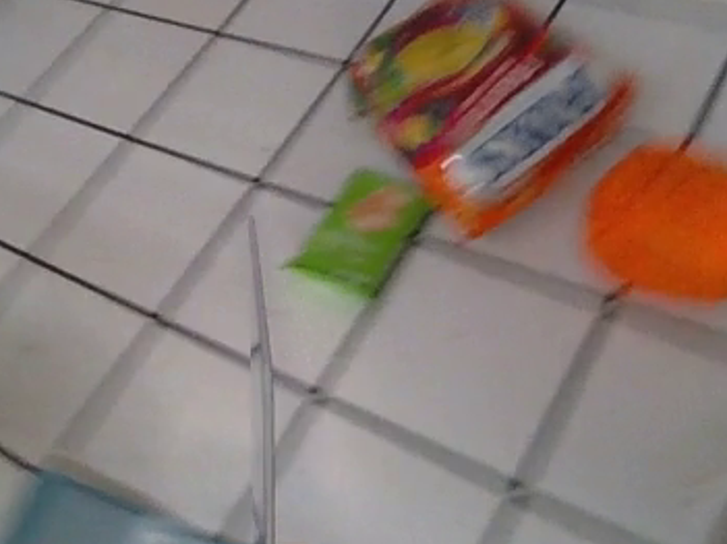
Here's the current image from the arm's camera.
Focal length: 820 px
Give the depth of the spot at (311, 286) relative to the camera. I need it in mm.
421

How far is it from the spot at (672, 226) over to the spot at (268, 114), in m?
0.246

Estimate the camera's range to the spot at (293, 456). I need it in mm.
371

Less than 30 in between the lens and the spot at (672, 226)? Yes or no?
Yes.

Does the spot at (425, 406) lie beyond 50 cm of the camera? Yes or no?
No.

